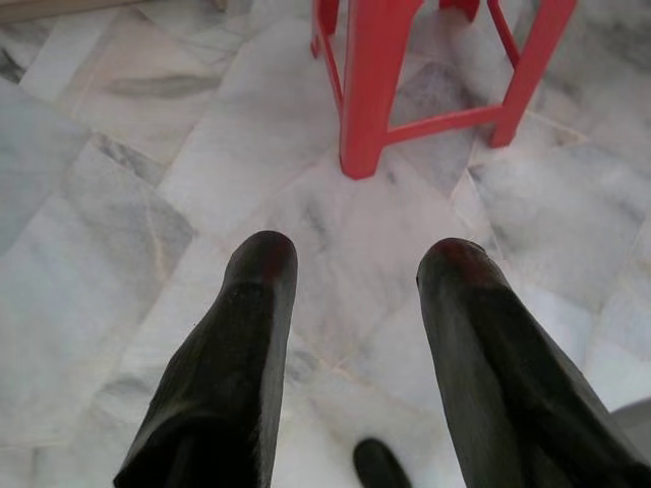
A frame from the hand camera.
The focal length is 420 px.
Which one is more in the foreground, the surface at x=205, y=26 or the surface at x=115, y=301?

surface at x=115, y=301

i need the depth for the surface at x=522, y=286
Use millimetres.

728

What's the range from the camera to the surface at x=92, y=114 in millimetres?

881

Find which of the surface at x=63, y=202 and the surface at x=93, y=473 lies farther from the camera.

surface at x=63, y=202

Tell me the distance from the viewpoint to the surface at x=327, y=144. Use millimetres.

826

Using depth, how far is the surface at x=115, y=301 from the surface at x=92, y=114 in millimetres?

414

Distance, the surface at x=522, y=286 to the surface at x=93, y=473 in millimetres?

825

